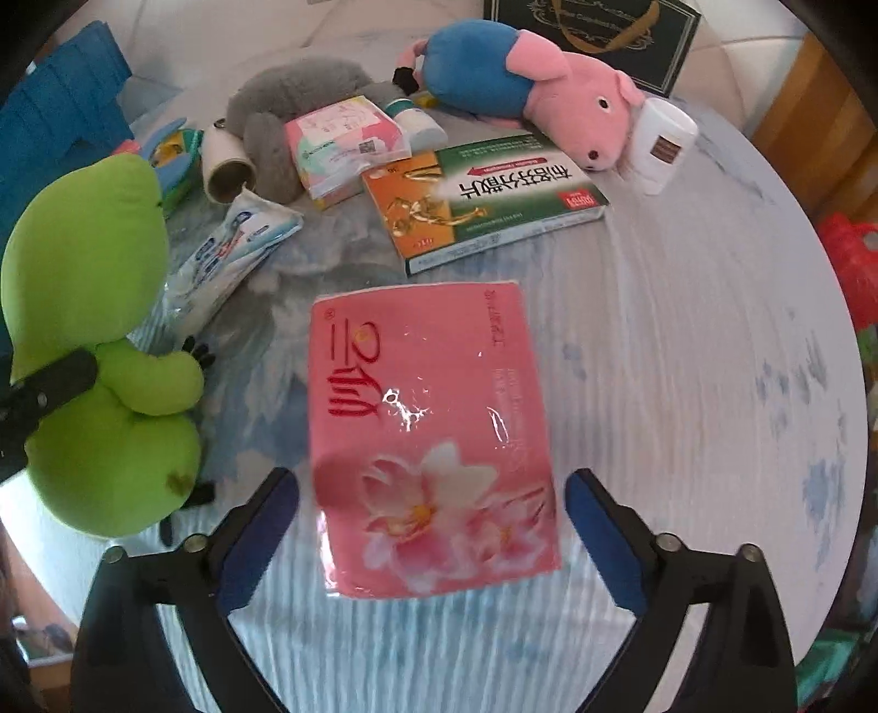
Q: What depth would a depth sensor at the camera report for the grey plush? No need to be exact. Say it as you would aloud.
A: Eighteen centimetres.
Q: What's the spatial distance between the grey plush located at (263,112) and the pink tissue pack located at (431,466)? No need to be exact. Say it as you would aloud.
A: Twenty-eight centimetres.
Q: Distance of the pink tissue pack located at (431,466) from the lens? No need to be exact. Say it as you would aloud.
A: Eleven centimetres.
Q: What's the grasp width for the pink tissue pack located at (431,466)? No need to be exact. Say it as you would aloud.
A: Eight centimetres.
